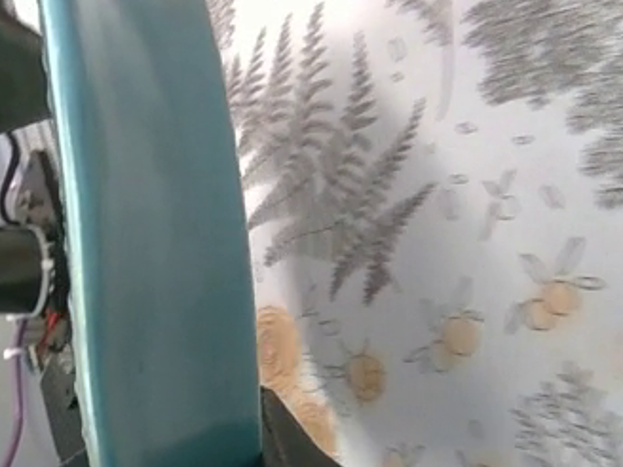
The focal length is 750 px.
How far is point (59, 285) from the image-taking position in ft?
1.619

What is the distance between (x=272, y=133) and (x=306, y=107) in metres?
0.024

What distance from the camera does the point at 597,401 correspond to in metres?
0.199

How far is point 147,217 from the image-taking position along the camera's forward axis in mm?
81

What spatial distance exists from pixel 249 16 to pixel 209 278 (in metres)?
0.269

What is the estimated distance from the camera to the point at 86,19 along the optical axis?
7.7 cm

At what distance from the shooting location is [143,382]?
7.9 cm

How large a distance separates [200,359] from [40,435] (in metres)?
0.500

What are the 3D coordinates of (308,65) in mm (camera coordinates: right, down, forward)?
(-2, -66, 304)

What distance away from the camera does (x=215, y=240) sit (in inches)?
3.64

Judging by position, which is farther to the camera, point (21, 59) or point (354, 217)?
point (354, 217)

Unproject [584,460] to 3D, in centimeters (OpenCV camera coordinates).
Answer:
(7.1, 6.0, 20.0)

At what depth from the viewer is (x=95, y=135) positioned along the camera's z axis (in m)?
0.075

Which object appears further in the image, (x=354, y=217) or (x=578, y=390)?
(x=354, y=217)

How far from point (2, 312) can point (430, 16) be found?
359 millimetres

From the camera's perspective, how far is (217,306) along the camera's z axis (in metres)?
0.091

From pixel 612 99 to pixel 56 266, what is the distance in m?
0.386

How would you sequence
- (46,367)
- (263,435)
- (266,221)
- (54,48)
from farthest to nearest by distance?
1. (46,367)
2. (266,221)
3. (263,435)
4. (54,48)

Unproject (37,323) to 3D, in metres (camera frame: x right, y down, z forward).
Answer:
(-0.201, 0.065, 0.524)

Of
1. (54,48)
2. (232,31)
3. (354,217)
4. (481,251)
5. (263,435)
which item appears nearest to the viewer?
(54,48)

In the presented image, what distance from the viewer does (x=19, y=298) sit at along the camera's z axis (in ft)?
1.577

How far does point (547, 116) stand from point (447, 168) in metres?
0.036

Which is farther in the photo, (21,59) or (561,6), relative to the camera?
(21,59)
